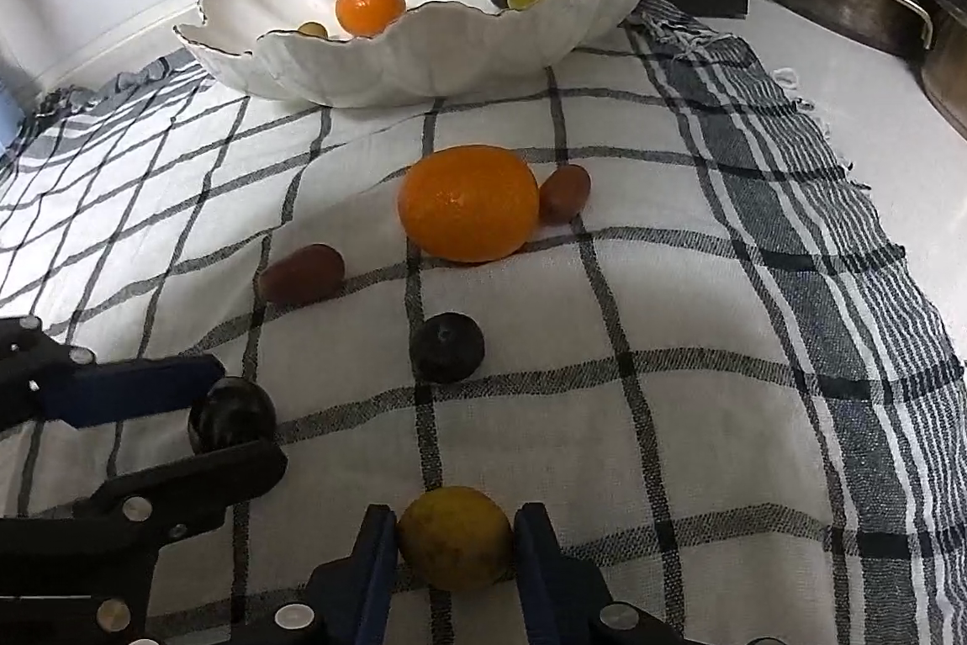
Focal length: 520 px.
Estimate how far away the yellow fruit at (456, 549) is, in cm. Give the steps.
Physical span ≈ 2.5 cm
Edge pixels: (446, 486), (463, 591)
Apparent span = sqrt((463 - 446)^2 + (591 - 486)^2) = 106 px
Depth = focal length * physical span / apparent span = 520 * 2.5 / 106 = 12.3 cm
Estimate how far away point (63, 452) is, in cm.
16.7
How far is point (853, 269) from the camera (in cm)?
15.0
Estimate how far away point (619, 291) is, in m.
0.163
